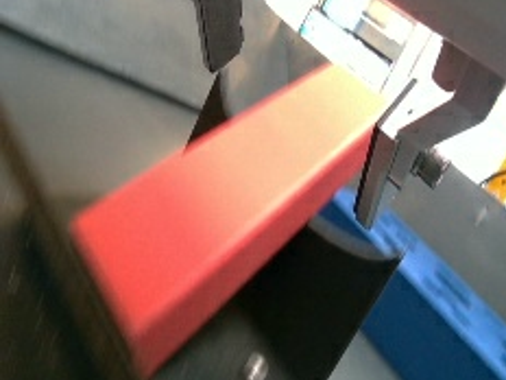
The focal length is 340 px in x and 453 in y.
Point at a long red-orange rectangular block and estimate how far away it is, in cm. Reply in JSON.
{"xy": [166, 250], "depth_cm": 10.8}
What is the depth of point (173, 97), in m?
0.38
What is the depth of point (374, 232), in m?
0.28
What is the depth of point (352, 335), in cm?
14.9
